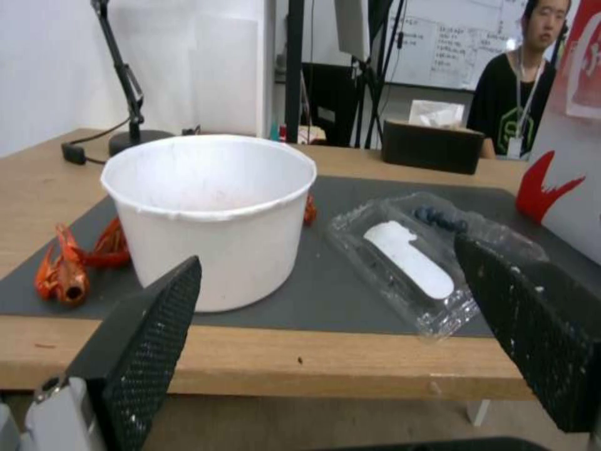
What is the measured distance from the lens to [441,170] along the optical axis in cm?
75.1

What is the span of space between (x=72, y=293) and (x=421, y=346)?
0.34 meters

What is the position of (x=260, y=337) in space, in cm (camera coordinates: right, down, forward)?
(-3.6, 7.5, 28.2)

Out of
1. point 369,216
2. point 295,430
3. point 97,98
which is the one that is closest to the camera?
point 369,216

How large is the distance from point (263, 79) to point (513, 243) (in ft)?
2.06

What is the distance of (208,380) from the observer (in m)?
0.25

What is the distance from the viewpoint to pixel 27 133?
822 mm

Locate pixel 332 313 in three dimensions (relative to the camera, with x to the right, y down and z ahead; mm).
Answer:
(33, 65, 312)

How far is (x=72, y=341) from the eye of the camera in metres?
0.27

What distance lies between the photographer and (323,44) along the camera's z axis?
8.492 feet

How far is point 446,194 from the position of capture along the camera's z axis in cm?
62.5

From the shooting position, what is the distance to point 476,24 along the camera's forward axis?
242.3 centimetres

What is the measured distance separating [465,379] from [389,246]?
0.14 m

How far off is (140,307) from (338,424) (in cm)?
113.9

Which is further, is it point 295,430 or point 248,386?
point 295,430

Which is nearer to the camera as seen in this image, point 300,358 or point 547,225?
point 300,358

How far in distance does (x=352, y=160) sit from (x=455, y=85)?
2251mm

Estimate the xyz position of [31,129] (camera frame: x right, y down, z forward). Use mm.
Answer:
(-726, -202, 819)

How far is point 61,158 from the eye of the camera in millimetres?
633

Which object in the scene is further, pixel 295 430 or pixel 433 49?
pixel 433 49

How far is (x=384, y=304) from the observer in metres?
0.33

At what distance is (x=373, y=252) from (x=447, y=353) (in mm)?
122

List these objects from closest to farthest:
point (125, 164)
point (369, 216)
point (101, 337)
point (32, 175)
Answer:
point (101, 337) < point (125, 164) < point (369, 216) < point (32, 175)
